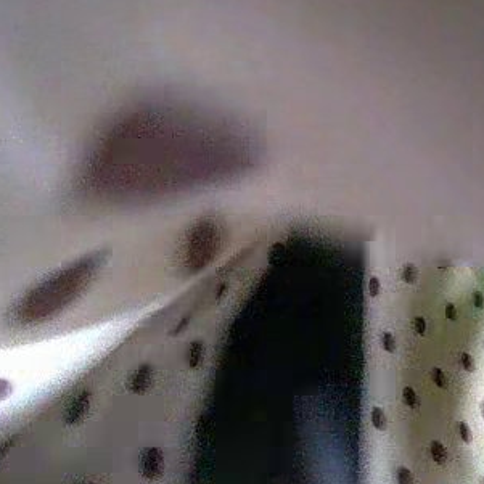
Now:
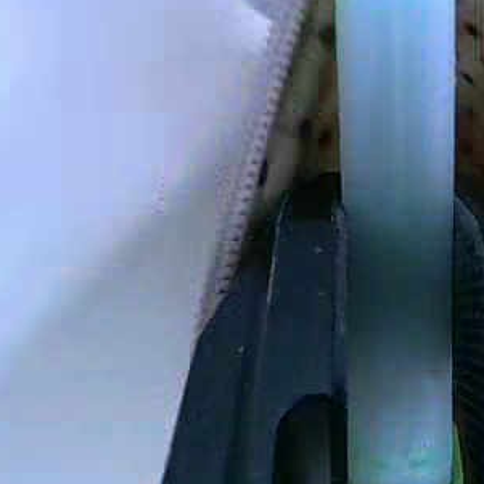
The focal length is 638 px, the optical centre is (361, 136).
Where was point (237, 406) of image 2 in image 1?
on the gripper
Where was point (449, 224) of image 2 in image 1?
moved
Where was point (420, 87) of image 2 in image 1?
moved
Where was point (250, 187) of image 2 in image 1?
moved
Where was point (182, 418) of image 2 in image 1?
on the gripper
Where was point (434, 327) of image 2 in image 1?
moved
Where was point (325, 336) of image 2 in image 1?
on the gripper
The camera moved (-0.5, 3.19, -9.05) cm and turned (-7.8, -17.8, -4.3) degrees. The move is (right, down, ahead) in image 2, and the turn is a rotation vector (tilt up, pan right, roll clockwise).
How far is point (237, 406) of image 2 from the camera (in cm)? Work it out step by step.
Same point in image 1: it moves with the camera, so can't triangulate
Depth ~ 5.8 cm
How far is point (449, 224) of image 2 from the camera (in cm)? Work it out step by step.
Same point in image 1: it moved, so can't triangulate
Depth ~ 8.3 cm
